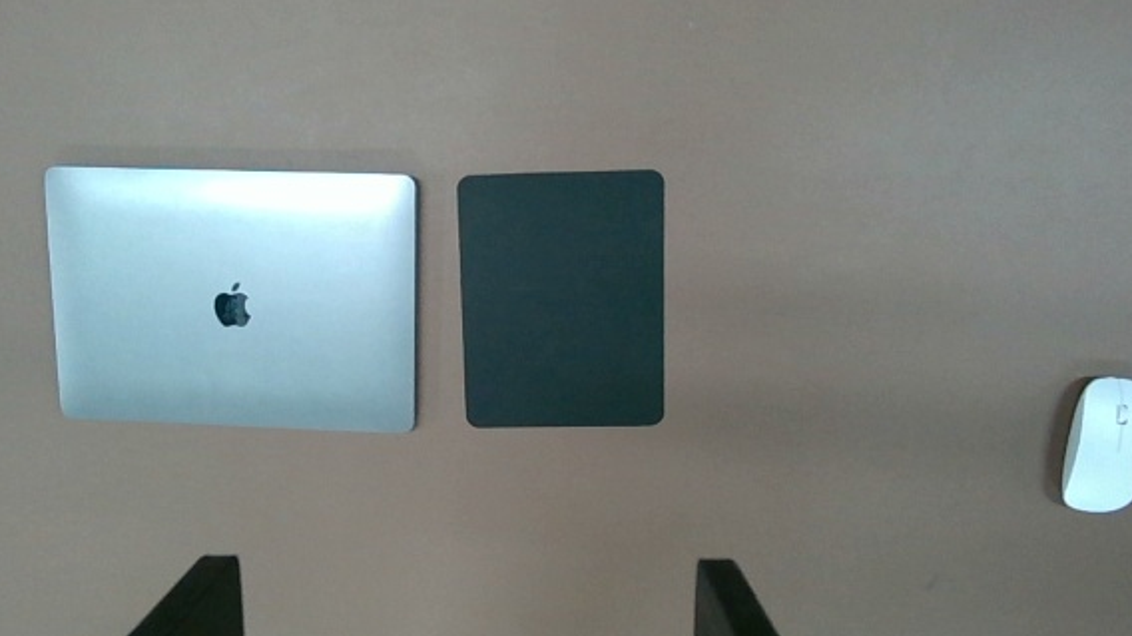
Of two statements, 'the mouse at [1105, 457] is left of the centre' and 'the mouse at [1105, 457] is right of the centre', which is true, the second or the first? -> the second
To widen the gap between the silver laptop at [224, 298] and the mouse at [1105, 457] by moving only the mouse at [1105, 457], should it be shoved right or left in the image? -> right
